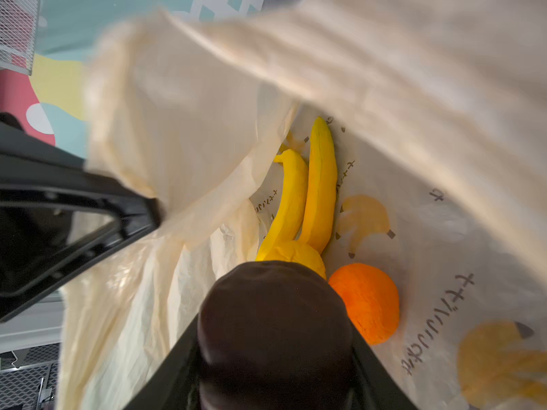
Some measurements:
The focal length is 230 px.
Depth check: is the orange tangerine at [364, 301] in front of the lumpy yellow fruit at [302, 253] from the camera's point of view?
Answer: yes
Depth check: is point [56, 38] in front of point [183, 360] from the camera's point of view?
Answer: no
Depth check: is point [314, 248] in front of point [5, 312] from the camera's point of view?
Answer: no
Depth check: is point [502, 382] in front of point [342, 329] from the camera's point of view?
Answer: no
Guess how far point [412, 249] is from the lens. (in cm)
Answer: about 19.1 centimeters
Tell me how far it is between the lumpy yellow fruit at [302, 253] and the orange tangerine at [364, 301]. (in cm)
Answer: about 6.5 centimeters
